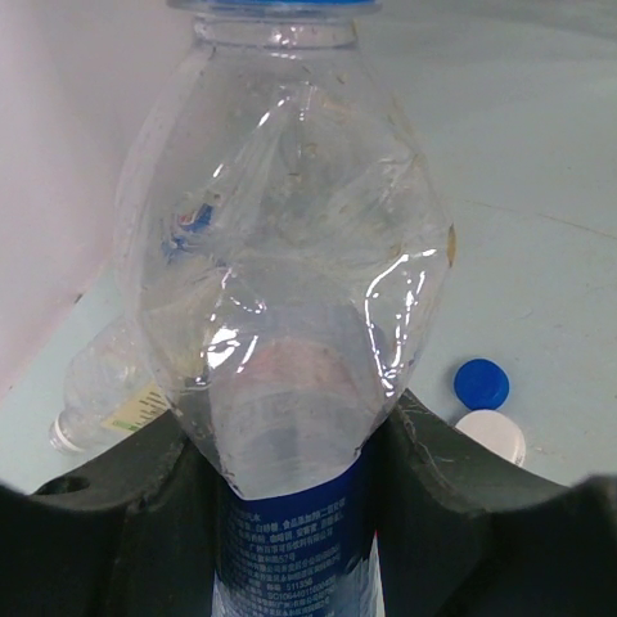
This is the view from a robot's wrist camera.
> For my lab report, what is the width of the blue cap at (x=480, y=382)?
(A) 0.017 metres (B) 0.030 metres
B
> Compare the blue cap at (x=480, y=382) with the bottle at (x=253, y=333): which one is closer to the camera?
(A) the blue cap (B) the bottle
B
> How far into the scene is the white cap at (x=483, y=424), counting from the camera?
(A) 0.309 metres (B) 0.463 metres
A
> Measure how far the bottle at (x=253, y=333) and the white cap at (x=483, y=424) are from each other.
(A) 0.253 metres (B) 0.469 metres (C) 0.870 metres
A
